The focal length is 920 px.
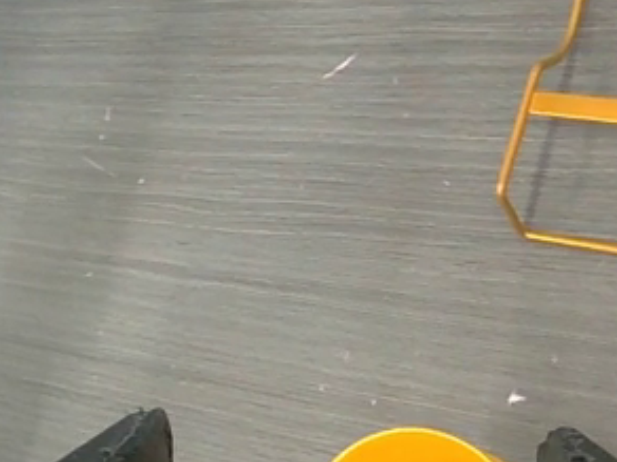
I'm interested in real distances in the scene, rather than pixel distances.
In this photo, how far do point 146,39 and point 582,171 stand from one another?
1.117 ft

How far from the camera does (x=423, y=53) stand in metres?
0.561

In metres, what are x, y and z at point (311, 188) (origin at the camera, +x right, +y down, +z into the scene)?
(0.003, -0.024, 0.569)

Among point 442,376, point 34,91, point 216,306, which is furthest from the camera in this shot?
point 34,91

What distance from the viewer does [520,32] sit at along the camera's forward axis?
532 millimetres

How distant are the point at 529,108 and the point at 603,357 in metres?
0.130

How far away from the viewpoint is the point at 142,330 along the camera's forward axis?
0.600 m

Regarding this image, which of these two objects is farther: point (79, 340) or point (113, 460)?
point (79, 340)

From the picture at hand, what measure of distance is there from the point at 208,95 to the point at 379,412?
256 mm

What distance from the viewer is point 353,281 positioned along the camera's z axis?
0.534 meters

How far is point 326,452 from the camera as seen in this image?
50.8 cm

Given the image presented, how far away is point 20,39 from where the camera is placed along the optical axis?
0.752 meters

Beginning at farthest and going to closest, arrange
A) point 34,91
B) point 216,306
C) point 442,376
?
point 34,91, point 216,306, point 442,376

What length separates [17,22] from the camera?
75.8cm

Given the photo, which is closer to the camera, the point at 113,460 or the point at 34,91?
the point at 113,460

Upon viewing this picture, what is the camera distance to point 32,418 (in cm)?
62.5

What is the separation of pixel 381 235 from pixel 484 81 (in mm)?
106

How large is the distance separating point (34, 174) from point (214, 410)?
252 millimetres

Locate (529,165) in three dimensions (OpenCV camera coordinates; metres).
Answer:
(0.122, -0.035, 0.503)

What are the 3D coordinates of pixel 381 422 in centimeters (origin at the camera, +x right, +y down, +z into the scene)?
(4.1, 10.7, 49.7)

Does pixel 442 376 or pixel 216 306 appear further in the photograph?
pixel 216 306

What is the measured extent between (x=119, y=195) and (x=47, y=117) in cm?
10.5

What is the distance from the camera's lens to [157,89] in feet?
2.167
